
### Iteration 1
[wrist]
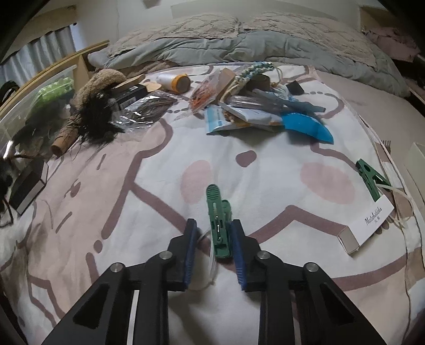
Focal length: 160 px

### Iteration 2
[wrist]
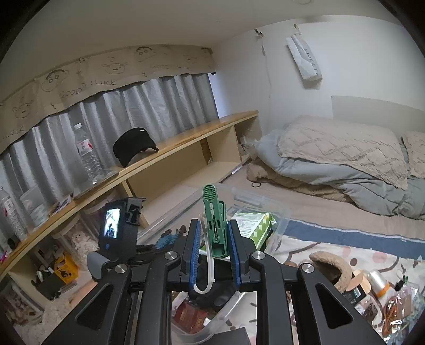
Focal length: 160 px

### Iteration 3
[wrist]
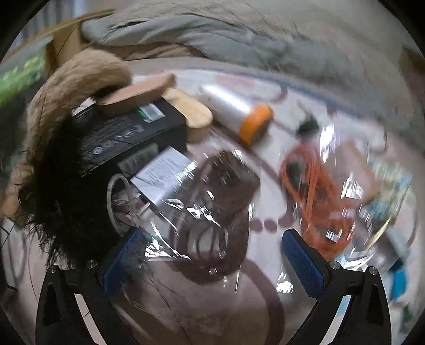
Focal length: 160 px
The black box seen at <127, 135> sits 112 mm from the camera.
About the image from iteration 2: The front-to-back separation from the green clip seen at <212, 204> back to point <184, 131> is 865 mm.
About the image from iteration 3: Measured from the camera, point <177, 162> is 129 mm away.
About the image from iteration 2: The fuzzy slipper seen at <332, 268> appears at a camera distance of 258 mm.
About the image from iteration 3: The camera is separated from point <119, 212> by 110 mm.
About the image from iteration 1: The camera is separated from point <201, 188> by 145 mm.
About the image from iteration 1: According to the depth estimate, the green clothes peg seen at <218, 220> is 109 mm from the camera.
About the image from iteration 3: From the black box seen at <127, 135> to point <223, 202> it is 90 mm.
